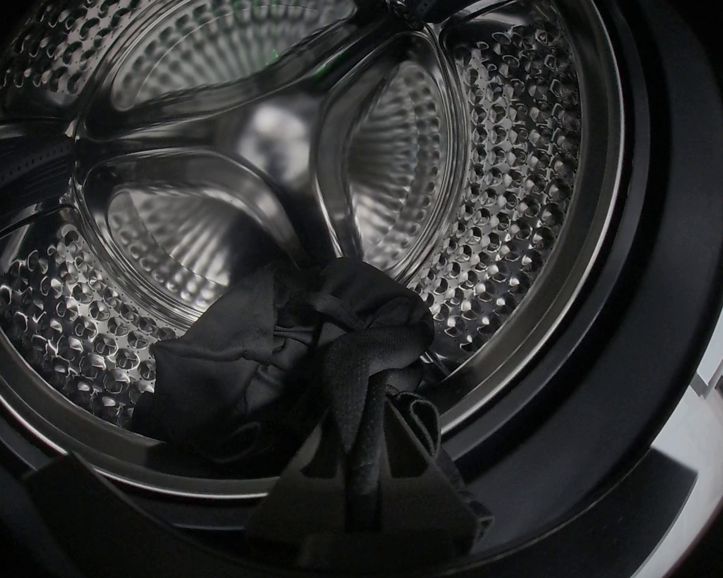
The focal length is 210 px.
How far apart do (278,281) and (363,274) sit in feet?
0.193

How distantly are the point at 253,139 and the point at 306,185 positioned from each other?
7.0 centimetres

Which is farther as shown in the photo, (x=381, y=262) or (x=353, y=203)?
(x=381, y=262)

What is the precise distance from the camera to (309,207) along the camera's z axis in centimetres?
21.3

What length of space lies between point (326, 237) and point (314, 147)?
0.326 ft

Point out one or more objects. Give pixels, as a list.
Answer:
- black garment (243,358)

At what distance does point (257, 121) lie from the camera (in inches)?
5.95

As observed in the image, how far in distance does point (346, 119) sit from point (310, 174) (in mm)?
72

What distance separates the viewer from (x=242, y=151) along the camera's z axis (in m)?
0.163

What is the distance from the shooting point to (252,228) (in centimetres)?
20.7

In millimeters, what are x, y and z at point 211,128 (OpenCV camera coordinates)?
(-142, -154, 142)

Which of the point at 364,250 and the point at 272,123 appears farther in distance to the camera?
the point at 364,250

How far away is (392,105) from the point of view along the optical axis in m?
0.205

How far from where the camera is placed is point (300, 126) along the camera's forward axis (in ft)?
0.541

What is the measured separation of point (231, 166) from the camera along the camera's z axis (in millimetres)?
167

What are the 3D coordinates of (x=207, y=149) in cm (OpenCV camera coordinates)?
(-14.9, -13.7, 15.1)

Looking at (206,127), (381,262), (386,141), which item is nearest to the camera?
(206,127)

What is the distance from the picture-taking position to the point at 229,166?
0.548 feet
